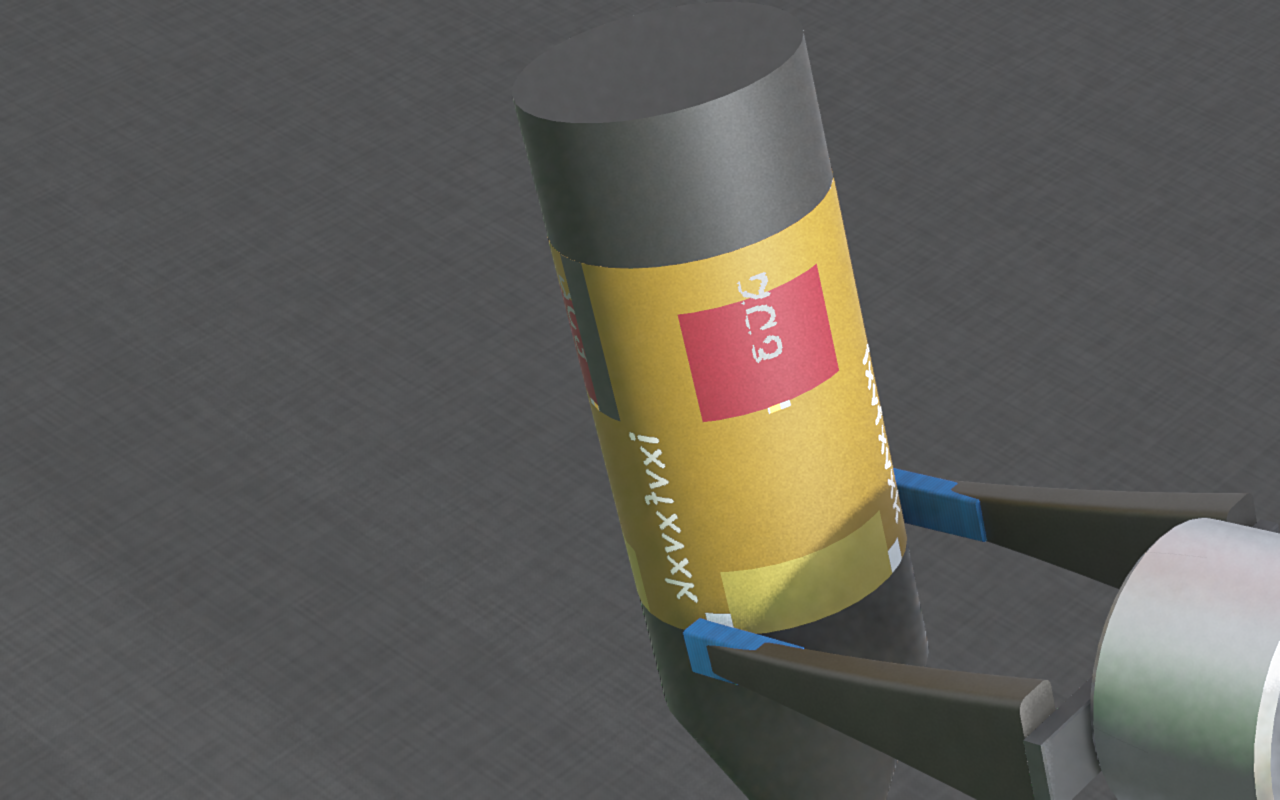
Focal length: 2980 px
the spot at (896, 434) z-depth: 149 cm.
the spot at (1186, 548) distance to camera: 71 cm.
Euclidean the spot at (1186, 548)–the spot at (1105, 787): 60 cm.
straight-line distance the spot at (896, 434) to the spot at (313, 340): 30 cm.
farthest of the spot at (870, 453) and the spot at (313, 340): The spot at (313, 340).
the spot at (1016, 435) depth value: 149 cm.
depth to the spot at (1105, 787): 129 cm.
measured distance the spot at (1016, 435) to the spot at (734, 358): 76 cm.
